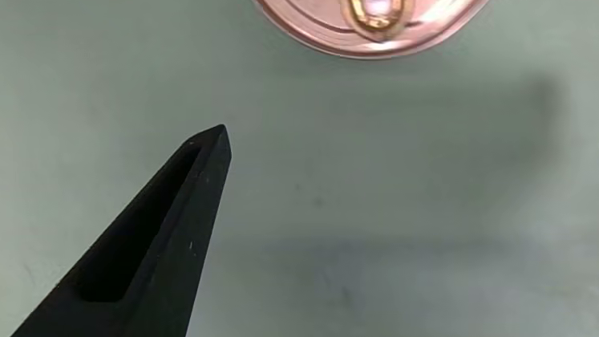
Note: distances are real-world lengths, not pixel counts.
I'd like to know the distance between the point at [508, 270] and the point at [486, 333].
2.3 cm
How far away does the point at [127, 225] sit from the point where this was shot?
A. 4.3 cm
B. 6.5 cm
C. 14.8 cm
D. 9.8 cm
D.
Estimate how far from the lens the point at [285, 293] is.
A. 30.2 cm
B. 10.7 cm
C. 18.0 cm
C.
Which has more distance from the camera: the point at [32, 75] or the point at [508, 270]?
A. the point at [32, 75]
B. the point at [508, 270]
A.
